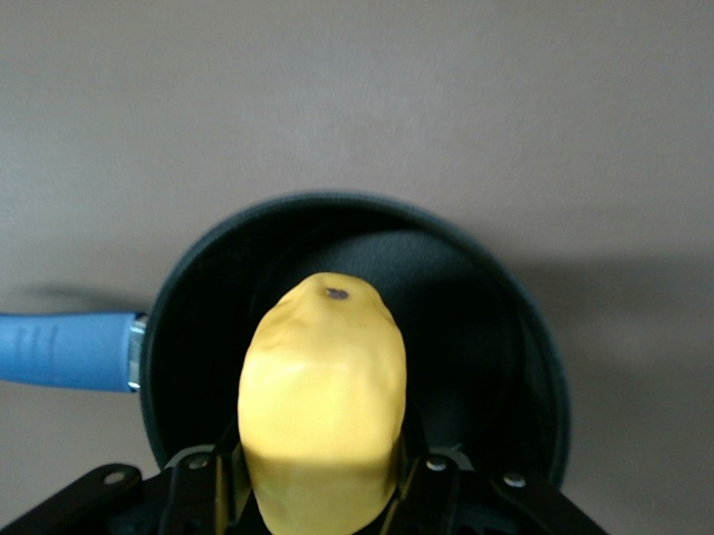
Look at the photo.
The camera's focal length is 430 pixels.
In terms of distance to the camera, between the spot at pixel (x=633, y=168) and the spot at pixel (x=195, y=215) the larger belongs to the spot at pixel (x=195, y=215).
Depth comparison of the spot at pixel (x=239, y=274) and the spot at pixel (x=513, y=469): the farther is the spot at pixel (x=239, y=274).
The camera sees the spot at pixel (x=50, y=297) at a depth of 292mm.
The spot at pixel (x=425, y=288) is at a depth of 202mm.
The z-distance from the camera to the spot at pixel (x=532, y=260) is 220mm.
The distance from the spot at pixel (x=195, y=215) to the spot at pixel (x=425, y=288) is 147mm.
